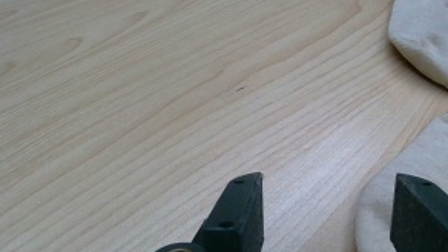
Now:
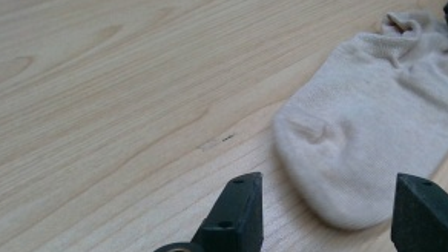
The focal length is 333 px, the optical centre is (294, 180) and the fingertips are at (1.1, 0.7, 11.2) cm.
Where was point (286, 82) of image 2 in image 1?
[286, 47]
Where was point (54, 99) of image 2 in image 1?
[102, 67]
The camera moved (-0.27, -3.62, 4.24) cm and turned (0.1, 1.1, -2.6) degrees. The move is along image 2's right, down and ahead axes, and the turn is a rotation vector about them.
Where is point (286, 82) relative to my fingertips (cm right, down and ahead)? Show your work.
Match in image 1: (286, 47)
Lens distortion: small
Corrected for the turn = (286, 47) rotated by (-0.1, -1.1, 2.6) degrees = (286, 47)
Shift in y = 47 − 82 = -35 px
Pixels from centre = 47 − 180 = -133 px
Depth = (focal length × move down − pixels from centre × move ahead) ÷ shift = (333 × (-3.62) − (-133) × 4.24) ÷ (-35) = (-1205.46 − (-563.92)) ÷ (-35) = -641.54 ÷ (-35) = 18.3 cm
Right of the camera = (x − centre x) × depth ÷ focal length = (286 − 294) × 18.3 ÷ 333 = -0.4 cm
Down from the camera = (y − centre y) × depth ÷ focal length = (82 − 180) × 18.3 ÷ 333 = -5.4 cm
Offset = (right, down, depth) − fingertips = (-0.4, -5.4, 18.3) − (1.1, 0.7, 11.2) = (-1.5, -6.1, 7.1) cm
Would closing now pinch that exact spot? no
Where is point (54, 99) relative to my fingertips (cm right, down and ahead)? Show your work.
Match in image 1: (102, 67)
Lens distortion: small
Corrected for the turn = (102, 67) rotated by (-0.1, -1.1, 2.6) degrees = (99, 58)
Shift in x = 99 − 54 = 45 px
Pixels from centre = 99 − 294 = -195 px
Depth = (focal length × move right − pixels from centre × move ahead) ÷ shift = (333 × (-0.27) − (-195) × 4.24) ÷ 45 = (-89.91 − (-826.8)) ÷ 45 = 736.89 ÷ 45 = 16.4 cm
Right of the camera ≈ -12.0 cm
Down from the camera ≈ -4.1 cm
Offset = (right, down, depth) − fingertips = (-12.0, -4.1, 16.4) − (1.1, 0.7, 11.2) = (-13.1, -4.8, 5.2) cm
Would closing now pinch that exact spot? no
